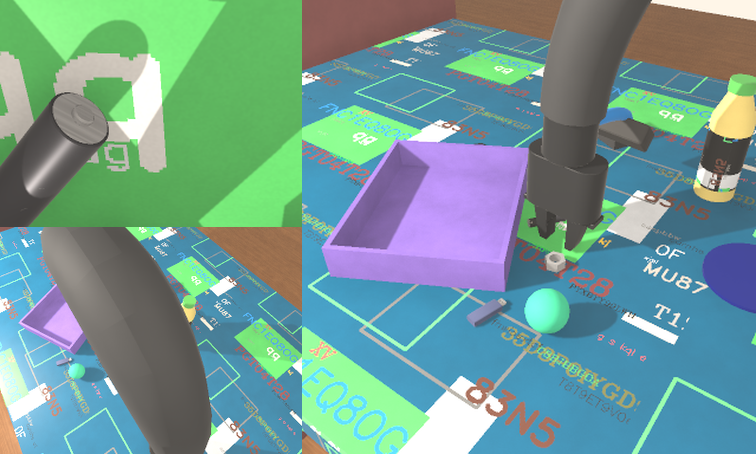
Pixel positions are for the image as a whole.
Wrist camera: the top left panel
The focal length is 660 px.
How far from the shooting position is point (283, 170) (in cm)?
11.3

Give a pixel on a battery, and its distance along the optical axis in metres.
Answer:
(27,182), 0.106 metres

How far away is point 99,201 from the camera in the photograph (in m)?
0.124

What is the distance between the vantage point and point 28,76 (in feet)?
0.346

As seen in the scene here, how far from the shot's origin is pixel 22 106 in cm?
11.0

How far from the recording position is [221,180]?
0.383 feet
